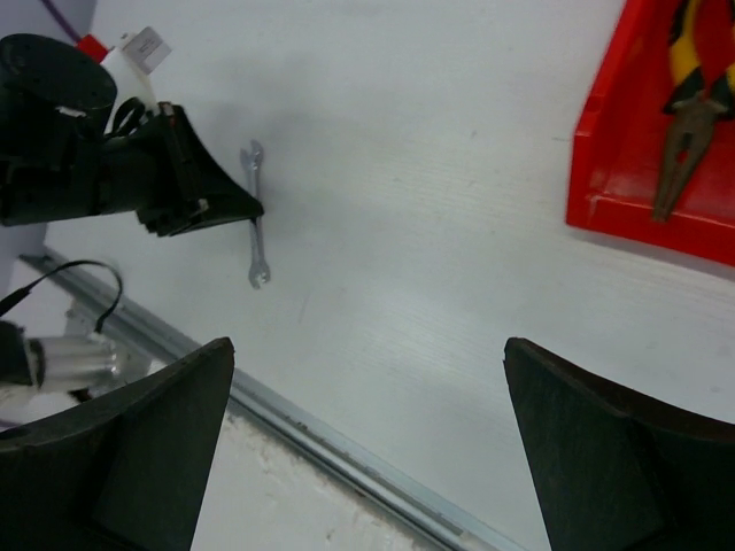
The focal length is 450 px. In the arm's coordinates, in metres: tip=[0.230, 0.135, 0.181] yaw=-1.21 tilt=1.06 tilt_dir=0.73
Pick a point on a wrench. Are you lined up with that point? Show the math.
Wrench: at (250, 161)
Going straight down, the gripper lands at: (520, 337)
Error right in the picture ≈ -0.257 m
Error up in the picture ≈ 0.176 m
Picture right, in the arm's axes = (cos(yaw), sin(yaw)) = (cos(-1.21), sin(-1.21)) = (0.353, -0.936)
Picture up, in the arm's axes = (-sin(yaw), cos(yaw)) = (0.936, 0.353)
Move = error right * picture right + error up * picture up = -0.257 * (0.353, -0.936) + 0.176 * (0.936, 0.353) = (0.074, 0.303) m
New position = tip + move = (0.230, 0.135) + (0.074, 0.303) = (0.304, 0.438) m
Length of the move = sqrt(0.074^2 + 0.303^2) = 0.312 m
Lined up (within 0.02 m)? 0.312 >= 0.02, so no
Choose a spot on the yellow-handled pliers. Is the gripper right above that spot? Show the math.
Yellow-handled pliers: at (697, 111)
Going straight down, the gripper lands at: (520, 337)
Error right in the picture ≈ 0.107 m
Error up in the picture ≈ 0.119 m
Picture right, in the arm's axes = (cos(yaw), sin(yaw)) = (cos(-1.21), sin(-1.21)) = (0.353, -0.936)
Picture up, in the arm's axes = (-sin(yaw), cos(yaw)) = (0.936, 0.353)
Move = error right * picture right + error up * picture up = 0.107 * (0.353, -0.936) + 0.119 * (0.936, 0.353) = (0.149, -0.058) m
New position = tip + move = (0.230, 0.135) + (0.149, -0.058) = (0.379, 0.077) m
Length of the move = sqrt(0.149^2 + (-0.058)^2) = 0.160 m
Lined up (within 0.02 m)? 0.160 >= 0.02, so no
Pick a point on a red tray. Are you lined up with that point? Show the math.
Red tray: at (621, 129)
Going straight down, the gripper lands at: (520, 337)
Error right in the picture ≈ 0.071 m
Error up in the picture ≈ 0.121 m
Picture right, in the arm's axes = (cos(yaw), sin(yaw)) = (cos(-1.21), sin(-1.21)) = (0.353, -0.936)
Picture up, in the arm's axes = (-sin(yaw), cos(yaw)) = (0.936, 0.353)
Move = error right * picture right + error up * picture up = 0.071 * (0.353, -0.936) + 0.121 * (0.936, 0.353) = (0.138, -0.024) m
New position = tip + move = (0.230, 0.135) + (0.138, -0.024) = (0.368, 0.111) m
Length of the move = sqrt(0.138^2 + (-0.024)^2) = 0.140 m
Lined up (within 0.02 m)? 0.140 >= 0.02, so no
